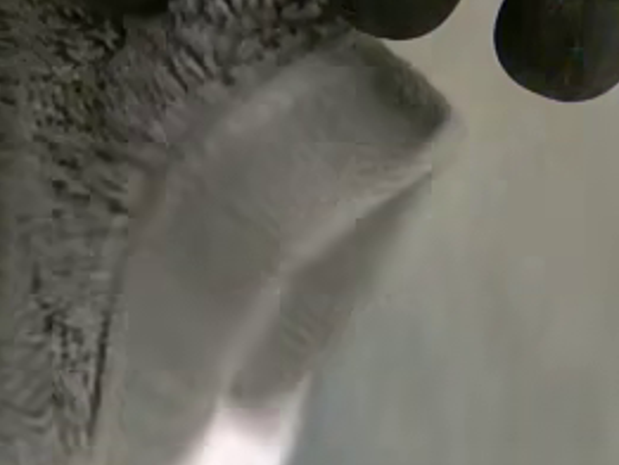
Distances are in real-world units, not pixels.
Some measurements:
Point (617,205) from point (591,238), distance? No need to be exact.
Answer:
approx. 3 cm
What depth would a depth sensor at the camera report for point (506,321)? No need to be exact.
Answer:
approx. 68 cm
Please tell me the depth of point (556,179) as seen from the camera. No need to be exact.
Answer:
approx. 63 cm
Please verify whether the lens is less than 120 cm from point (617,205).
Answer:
yes
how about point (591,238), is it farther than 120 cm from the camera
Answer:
no
